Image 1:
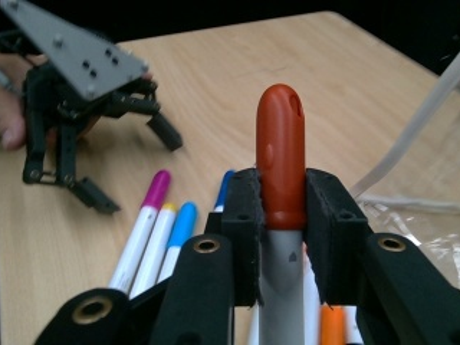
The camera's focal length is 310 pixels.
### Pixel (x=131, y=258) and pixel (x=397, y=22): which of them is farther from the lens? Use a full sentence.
Of pixel (x=131, y=258) and pixel (x=397, y=22), the more remote from the camera is pixel (x=397, y=22).

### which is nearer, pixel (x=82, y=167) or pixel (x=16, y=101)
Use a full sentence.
Between pixel (x=82, y=167) and pixel (x=16, y=101), the one closer to the camera is pixel (x=16, y=101).

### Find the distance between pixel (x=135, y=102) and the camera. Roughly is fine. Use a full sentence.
The scene depth at pixel (x=135, y=102) is 30 centimetres.

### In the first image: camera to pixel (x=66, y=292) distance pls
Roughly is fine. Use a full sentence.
The camera is separated from pixel (x=66, y=292) by 24 centimetres.

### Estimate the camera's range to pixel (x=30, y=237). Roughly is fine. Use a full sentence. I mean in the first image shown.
Relative to the camera, pixel (x=30, y=237) sits at a depth of 27 centimetres.

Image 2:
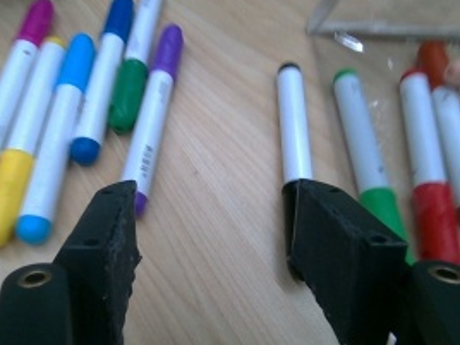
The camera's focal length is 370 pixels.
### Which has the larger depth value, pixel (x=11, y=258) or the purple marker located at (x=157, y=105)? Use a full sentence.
Between pixel (x=11, y=258) and the purple marker located at (x=157, y=105), the one lying at greater depth is the purple marker located at (x=157, y=105).

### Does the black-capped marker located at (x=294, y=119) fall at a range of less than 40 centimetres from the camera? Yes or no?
Yes.

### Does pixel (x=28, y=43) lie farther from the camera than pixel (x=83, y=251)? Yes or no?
Yes.

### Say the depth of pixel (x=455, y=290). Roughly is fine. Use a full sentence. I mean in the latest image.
Pixel (x=455, y=290) sits 7 centimetres from the camera.

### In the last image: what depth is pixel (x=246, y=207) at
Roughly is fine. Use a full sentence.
Looking through the camera, pixel (x=246, y=207) is about 19 centimetres away.

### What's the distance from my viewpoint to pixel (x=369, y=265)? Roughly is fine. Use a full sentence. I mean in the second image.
The estimated depth of pixel (x=369, y=265) from the camera is 7 centimetres.

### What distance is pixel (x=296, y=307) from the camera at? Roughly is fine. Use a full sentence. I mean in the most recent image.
Pixel (x=296, y=307) lies at roughly 17 centimetres from the camera.

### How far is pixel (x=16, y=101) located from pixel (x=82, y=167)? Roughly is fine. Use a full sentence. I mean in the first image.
The distance of pixel (x=16, y=101) from pixel (x=82, y=167) is about 9 centimetres.

